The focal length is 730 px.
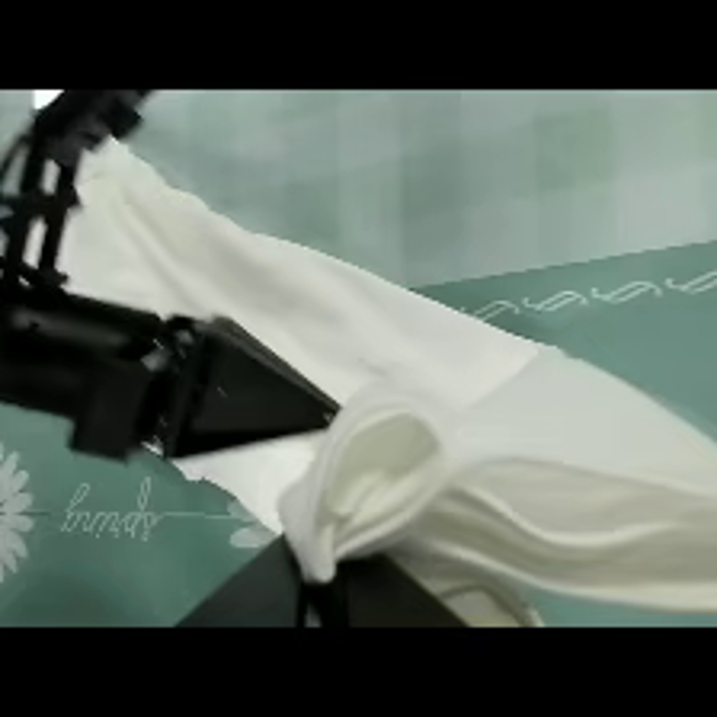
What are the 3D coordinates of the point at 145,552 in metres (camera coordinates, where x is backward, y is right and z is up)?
(-0.529, -0.119, -0.111)

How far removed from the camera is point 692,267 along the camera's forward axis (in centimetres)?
36.1

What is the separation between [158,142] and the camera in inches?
21.11

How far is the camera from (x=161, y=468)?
527mm

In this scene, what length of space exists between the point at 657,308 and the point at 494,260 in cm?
8.9

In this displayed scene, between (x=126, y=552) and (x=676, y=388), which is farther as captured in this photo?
(x=126, y=552)

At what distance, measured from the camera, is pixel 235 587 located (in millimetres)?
151

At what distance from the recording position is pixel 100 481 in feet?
1.827

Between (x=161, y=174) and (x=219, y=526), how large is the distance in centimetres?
25.6

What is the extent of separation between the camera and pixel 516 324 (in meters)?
0.403

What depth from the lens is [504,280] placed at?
407 millimetres

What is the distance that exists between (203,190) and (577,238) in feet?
0.845

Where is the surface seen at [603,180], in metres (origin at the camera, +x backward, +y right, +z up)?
(-0.383, 0.152, 0.114)

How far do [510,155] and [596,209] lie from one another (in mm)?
58

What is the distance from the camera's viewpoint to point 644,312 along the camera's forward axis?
37.1 centimetres

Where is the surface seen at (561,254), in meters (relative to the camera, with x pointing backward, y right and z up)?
(-0.392, 0.134, 0.077)

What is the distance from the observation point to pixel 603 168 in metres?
0.384

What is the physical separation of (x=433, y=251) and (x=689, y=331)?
143 mm

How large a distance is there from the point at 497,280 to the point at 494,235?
1.00 inches

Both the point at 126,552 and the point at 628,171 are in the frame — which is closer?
the point at 628,171

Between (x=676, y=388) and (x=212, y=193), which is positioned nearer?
(x=676, y=388)
